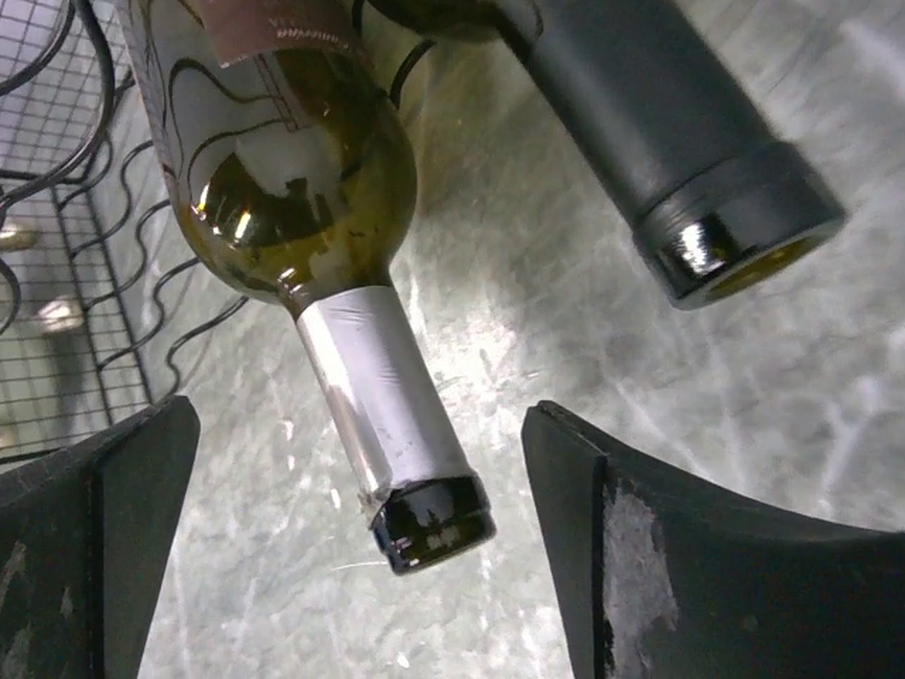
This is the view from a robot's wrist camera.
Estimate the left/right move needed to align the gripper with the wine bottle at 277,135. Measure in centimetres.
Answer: left by 2
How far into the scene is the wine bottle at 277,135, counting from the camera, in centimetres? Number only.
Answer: 16
